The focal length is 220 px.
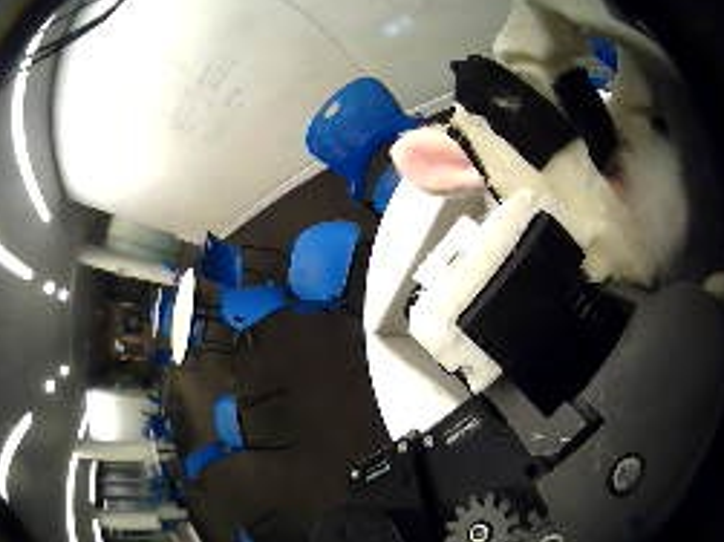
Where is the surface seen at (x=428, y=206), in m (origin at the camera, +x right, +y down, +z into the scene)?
(0.155, -0.152, 0.492)

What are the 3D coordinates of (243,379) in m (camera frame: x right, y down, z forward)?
(-1.320, 1.214, 2.053)

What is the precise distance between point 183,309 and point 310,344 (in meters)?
1.256

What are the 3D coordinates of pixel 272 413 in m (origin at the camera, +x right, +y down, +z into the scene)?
(-0.817, 1.330, 1.668)

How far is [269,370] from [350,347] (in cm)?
99.0

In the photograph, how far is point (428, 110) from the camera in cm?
149.0

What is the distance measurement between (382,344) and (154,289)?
594.2cm

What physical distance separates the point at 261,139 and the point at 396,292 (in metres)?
2.140

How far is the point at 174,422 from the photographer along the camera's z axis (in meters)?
2.952

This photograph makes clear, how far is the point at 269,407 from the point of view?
5.603ft

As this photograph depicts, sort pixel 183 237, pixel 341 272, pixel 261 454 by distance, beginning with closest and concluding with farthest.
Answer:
pixel 341 272
pixel 261 454
pixel 183 237

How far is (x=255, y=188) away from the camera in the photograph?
2364mm

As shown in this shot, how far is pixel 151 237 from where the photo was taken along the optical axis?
3.204m

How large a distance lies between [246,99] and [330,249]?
4.881 feet

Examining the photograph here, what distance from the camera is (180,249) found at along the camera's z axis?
3.700 m

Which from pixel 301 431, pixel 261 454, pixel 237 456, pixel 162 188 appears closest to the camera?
pixel 301 431

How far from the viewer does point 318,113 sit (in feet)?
2.699

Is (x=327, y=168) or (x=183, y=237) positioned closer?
(x=327, y=168)

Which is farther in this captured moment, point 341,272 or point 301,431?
point 301,431

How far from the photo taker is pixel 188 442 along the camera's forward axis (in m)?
2.671

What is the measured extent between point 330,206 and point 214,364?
273.9 centimetres

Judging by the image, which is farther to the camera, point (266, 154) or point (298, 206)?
point (298, 206)

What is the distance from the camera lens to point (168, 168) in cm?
179.2
